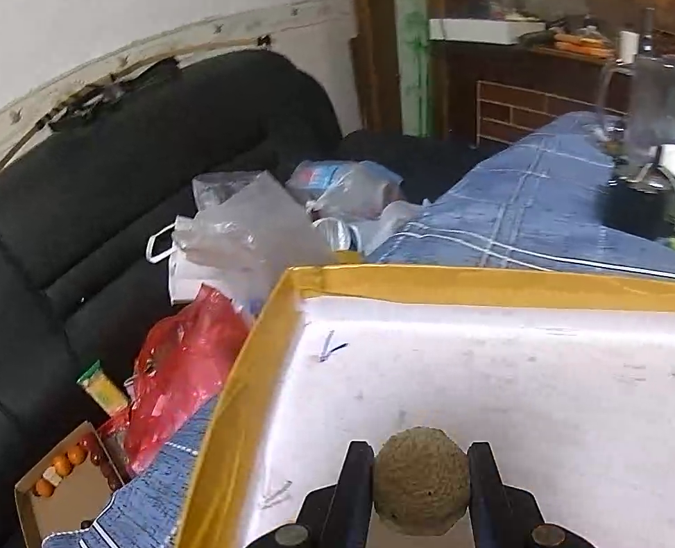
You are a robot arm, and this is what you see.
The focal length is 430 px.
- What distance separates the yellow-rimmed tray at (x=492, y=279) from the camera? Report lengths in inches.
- 8.8 inches
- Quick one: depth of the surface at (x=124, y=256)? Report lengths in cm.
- 76.5 centimetres
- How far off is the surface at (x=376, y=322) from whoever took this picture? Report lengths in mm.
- 251 millimetres
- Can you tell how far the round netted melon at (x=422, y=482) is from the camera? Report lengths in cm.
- 9.6 centimetres
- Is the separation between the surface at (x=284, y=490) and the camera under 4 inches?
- no
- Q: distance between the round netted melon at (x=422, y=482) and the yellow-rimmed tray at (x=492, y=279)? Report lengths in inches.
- 6.0 inches
